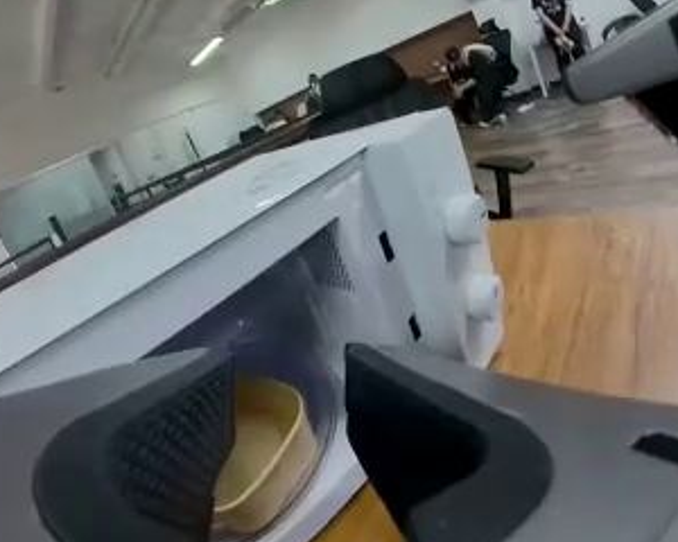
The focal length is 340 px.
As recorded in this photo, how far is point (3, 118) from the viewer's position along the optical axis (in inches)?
111.99

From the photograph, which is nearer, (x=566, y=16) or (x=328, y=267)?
(x=328, y=267)

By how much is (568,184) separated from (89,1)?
4760 mm

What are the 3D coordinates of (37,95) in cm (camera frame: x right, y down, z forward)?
(-407.6, -215.1, 309.7)

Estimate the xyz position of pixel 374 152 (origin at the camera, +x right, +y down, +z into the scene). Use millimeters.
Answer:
(25, -79, 221)

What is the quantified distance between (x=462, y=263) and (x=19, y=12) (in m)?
4.416

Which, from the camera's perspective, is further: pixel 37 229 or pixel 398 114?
pixel 37 229

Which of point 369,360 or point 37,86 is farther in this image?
point 37,86

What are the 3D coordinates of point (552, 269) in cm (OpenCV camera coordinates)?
(27.3, 0.9, 41.6)

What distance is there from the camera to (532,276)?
42.6cm

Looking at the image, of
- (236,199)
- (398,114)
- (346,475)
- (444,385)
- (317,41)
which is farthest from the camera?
(317,41)

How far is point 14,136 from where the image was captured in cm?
301.0

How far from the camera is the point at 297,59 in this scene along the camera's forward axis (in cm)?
420.8

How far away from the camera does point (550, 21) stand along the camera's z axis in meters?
2.905

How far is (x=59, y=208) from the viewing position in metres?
3.695

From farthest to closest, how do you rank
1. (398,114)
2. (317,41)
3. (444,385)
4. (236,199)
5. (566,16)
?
1. (317,41)
2. (566,16)
3. (398,114)
4. (236,199)
5. (444,385)

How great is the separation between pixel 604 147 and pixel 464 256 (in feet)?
8.934

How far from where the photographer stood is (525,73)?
3.712 metres

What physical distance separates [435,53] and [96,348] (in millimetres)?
5019

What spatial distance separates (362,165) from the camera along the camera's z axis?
0.226 m

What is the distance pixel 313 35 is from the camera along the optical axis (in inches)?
159.47

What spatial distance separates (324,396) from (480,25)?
497.8cm

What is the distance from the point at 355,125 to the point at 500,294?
1.032m
